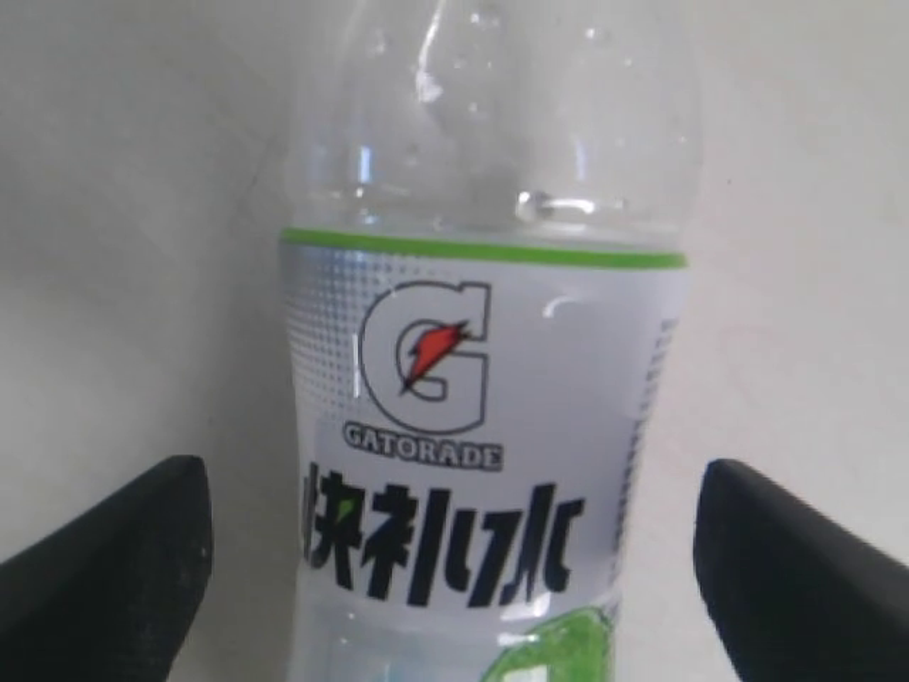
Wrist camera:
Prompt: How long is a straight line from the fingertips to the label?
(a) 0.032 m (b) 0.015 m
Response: a

